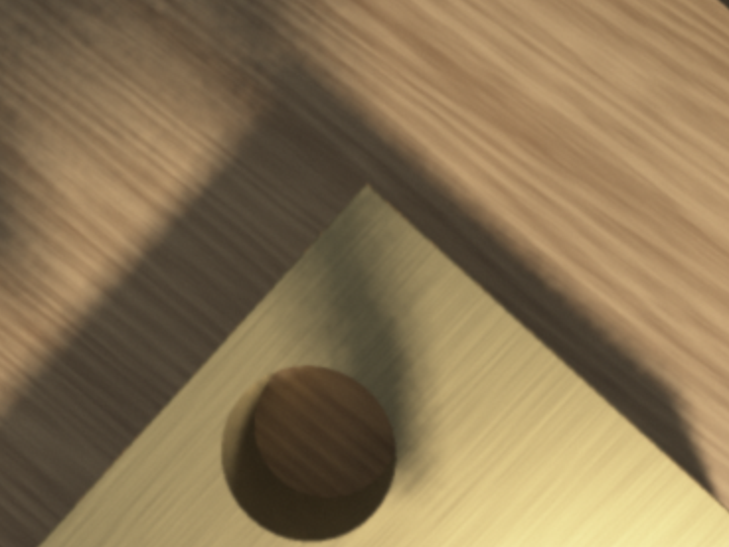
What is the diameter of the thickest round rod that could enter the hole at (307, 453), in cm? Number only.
3.8
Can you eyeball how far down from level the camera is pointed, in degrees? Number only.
87
